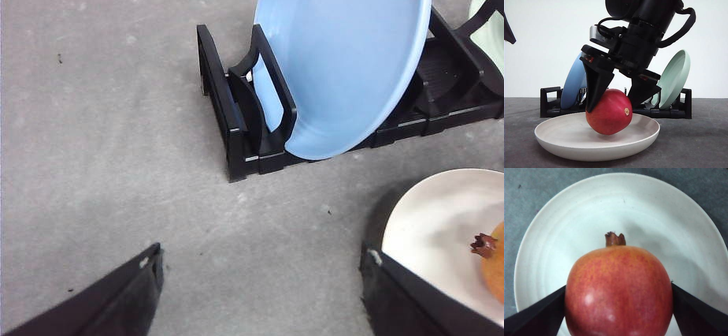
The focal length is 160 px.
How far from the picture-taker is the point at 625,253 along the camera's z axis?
9.8 centimetres

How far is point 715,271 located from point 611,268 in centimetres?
10.9

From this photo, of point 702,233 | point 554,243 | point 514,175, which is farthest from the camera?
point 514,175

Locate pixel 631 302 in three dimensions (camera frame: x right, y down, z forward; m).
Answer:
(0.006, 0.026, 0.082)

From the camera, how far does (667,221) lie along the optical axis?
15.2 cm

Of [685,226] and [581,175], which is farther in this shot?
[581,175]

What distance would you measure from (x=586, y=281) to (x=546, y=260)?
10.2 cm

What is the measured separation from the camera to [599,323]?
0.079 metres

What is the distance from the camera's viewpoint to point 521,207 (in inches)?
7.41

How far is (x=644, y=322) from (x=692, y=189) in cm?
13.3

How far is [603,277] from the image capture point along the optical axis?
87 mm

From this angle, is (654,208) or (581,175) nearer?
(654,208)

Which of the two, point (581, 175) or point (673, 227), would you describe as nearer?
point (673, 227)

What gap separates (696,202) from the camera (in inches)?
6.00

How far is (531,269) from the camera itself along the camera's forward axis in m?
0.168

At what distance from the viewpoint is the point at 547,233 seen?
0.167 meters

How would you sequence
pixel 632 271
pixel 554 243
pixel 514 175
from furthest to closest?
pixel 514 175
pixel 554 243
pixel 632 271

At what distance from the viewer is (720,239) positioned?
0.456ft

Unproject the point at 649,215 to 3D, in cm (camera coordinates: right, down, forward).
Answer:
(2.9, -3.5, 15.6)

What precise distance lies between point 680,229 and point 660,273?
0.242 feet

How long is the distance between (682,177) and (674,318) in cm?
13.6

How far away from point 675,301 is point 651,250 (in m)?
0.060

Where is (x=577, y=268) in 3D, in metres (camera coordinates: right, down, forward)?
(-0.026, 0.011, 0.099)
